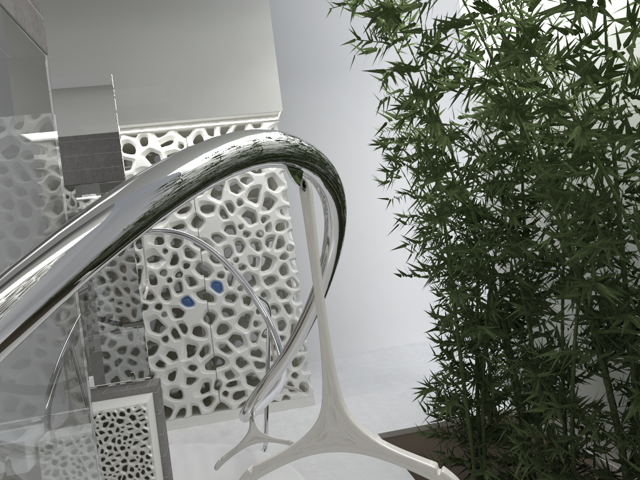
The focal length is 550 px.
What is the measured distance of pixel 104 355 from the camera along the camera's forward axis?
11.6 ft

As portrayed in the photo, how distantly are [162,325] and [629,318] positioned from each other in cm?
560

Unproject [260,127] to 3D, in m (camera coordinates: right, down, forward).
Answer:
(-0.65, -1.22, 6.01)

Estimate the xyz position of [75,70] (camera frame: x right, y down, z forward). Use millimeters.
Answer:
(-2340, -1622, 5300)

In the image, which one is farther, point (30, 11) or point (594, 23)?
point (594, 23)

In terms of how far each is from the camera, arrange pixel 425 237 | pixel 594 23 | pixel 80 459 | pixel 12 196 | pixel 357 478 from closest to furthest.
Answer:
pixel 12 196
pixel 80 459
pixel 594 23
pixel 357 478
pixel 425 237

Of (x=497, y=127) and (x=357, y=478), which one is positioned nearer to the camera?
(x=497, y=127)

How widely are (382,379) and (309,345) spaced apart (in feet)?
6.09

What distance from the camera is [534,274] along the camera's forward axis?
3.35m

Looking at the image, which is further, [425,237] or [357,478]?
[425,237]

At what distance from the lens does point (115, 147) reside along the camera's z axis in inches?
141

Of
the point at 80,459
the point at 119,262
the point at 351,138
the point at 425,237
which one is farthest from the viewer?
the point at 351,138

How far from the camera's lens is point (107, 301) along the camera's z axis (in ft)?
11.6

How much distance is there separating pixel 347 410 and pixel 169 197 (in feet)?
1.80

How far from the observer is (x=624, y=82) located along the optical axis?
2170mm

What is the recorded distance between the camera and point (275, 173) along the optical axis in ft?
19.7

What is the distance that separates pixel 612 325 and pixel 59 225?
2281 millimetres

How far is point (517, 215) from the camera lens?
10.4 feet

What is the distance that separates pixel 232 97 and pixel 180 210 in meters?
1.63

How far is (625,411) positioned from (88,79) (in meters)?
3.66

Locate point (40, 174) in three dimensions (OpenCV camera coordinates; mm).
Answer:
(-878, -207, 1743)

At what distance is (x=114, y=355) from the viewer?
140 inches

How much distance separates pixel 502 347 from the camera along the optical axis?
11.6 feet
